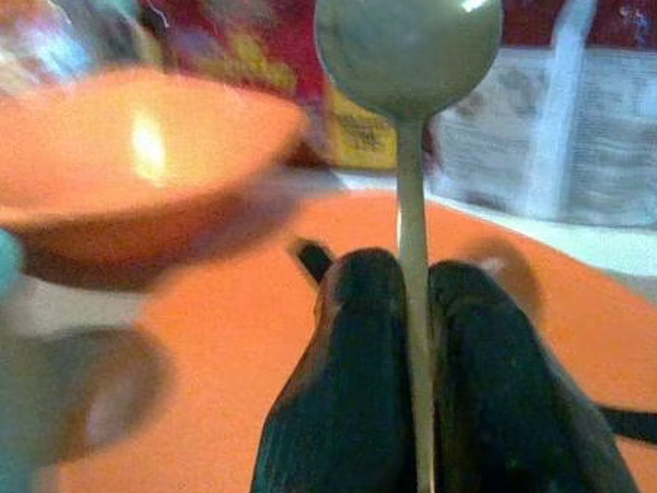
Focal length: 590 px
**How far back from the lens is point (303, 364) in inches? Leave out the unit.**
2.9

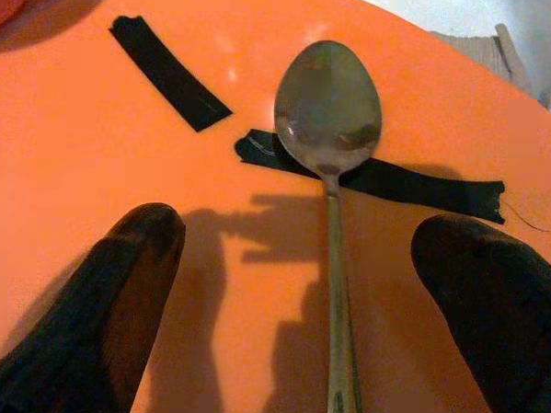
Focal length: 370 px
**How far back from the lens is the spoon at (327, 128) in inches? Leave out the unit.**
5.0

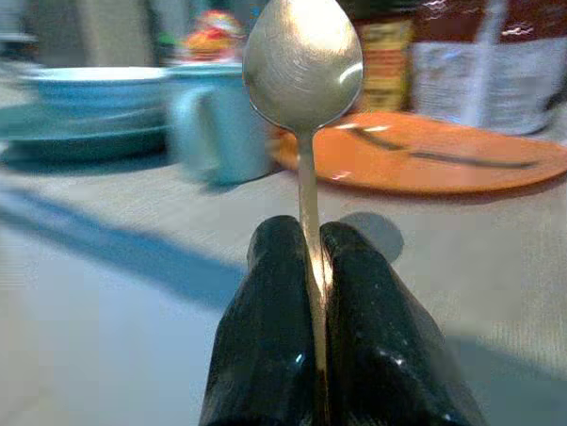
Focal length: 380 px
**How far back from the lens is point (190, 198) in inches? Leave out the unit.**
9.8

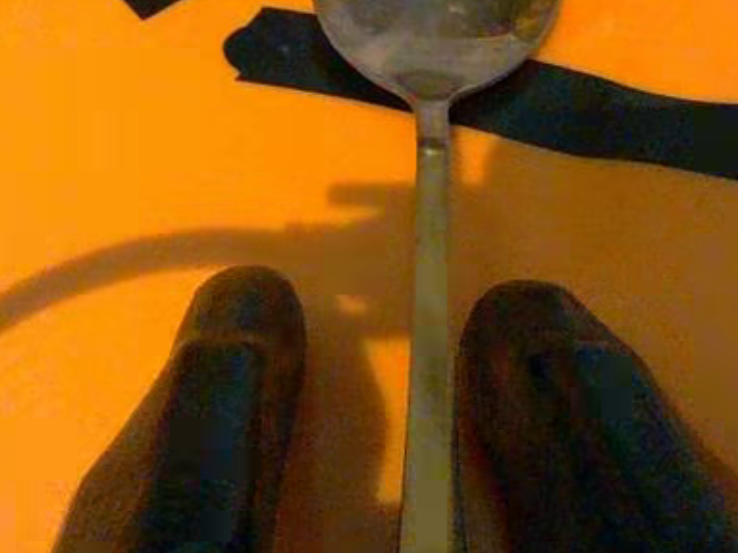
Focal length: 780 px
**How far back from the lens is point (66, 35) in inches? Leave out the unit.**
5.1

